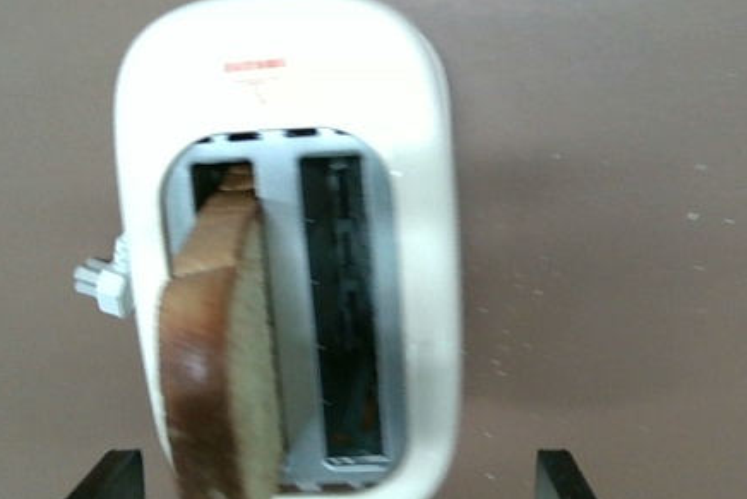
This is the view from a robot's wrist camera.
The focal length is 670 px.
Please indicate whether the robot's gripper is to the left or right of the cream toaster at (283, 102) in the image.
A: left
B: right
-> B
The cream toaster at (283, 102) doesn't move. Which direction in the frame, up or down, does the bread slice at (216, 376) have to travel to reach it?
A: down
B: up
-> B
Which lateral direction should the end effector move to get clear of the bread slice at (216, 376)?
A: right
B: left
-> A
